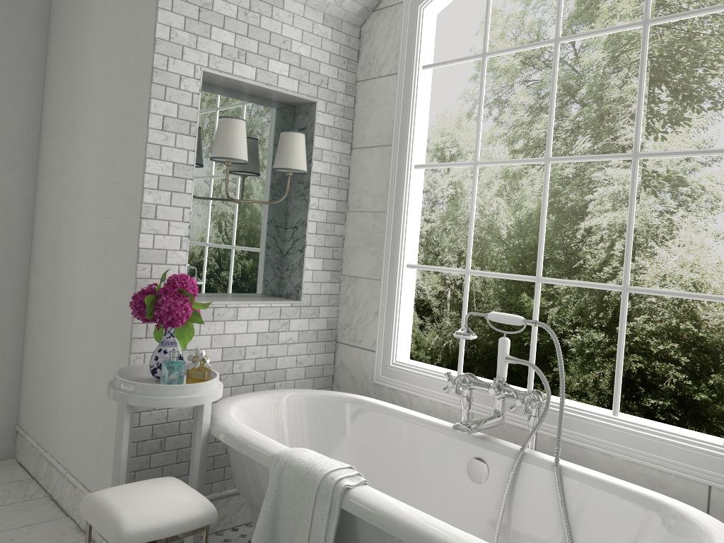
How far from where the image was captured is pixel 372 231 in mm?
3438

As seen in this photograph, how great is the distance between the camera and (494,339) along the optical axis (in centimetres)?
883

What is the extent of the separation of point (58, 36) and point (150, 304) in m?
2.16

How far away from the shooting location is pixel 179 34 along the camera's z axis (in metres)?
2.85

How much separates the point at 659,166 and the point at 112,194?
6.40 meters

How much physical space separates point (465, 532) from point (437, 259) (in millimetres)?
8085

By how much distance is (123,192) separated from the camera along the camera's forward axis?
9.61ft

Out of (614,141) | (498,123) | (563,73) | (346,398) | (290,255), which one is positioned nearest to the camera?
(346,398)

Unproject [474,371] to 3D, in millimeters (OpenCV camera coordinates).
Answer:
(1629, 1826, 9050)

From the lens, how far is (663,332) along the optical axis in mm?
7187

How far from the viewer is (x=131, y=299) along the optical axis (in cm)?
280

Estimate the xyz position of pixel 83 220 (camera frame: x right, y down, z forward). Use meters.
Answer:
(-1.46, -0.13, 3.28)

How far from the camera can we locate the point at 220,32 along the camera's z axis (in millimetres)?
2989

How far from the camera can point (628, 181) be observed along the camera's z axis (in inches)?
298

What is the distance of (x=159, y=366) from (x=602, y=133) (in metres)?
6.82

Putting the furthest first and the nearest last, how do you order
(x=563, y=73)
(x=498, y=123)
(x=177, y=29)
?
(x=498, y=123) → (x=563, y=73) → (x=177, y=29)

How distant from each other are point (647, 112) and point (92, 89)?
6418 mm

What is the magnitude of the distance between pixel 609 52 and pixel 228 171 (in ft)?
21.1

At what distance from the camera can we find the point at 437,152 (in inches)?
386

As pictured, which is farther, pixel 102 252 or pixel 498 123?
pixel 498 123

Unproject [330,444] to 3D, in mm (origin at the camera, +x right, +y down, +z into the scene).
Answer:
(-149, 947, 2977)

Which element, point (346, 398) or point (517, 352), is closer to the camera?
point (346, 398)

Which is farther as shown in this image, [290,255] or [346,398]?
[290,255]
